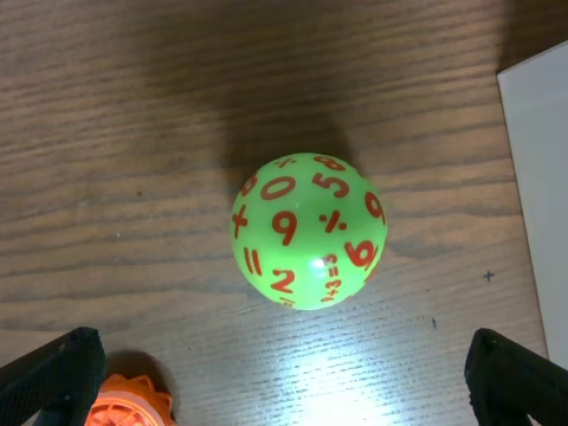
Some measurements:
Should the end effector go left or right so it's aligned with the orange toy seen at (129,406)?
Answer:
I'd say left.
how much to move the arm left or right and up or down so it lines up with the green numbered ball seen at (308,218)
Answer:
1.1 centimetres to the right and 1.1 centimetres up.
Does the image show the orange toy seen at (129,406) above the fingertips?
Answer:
No.
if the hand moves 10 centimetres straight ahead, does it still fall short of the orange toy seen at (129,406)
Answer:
no
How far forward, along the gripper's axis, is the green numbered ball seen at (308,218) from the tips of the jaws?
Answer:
The green numbered ball seen at (308,218): 5.0 centimetres.
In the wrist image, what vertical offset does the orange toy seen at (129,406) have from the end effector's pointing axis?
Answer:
Nudge it 9.2 centimetres down.
